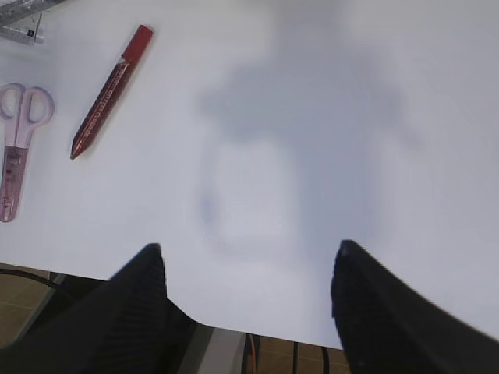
Q1. With respect to the gripper, is the scissors located on the left or on the right? Reply in plain English.
A1. Aligning the TCP with the scissors requires a shift to the left.

Q2. Tell me the along-axis distance from the gripper's tips to the scissors. A rough figure will do. Reply in plain English.
A2. Measured along the approach axis, the fingertips are short of the scissors by 23 cm.

